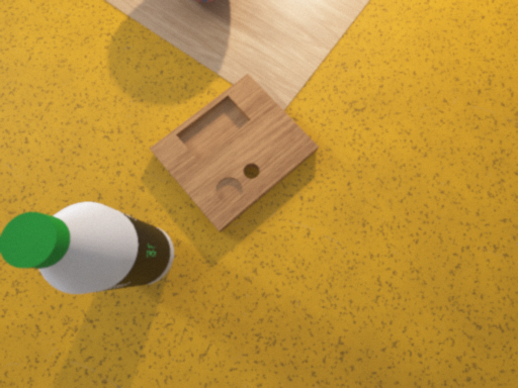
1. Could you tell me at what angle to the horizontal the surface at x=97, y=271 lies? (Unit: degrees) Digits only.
62
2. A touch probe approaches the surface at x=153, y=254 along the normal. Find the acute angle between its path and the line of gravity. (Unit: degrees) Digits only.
90
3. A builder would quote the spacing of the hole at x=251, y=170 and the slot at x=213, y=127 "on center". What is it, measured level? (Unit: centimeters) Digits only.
6.8
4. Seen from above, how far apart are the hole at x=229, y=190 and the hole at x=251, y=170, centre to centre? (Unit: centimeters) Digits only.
3.2
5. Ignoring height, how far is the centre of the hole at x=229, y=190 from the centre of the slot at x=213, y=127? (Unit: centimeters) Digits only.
7.6
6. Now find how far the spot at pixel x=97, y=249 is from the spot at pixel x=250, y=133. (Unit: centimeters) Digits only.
21.1
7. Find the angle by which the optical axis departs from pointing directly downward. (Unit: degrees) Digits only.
13
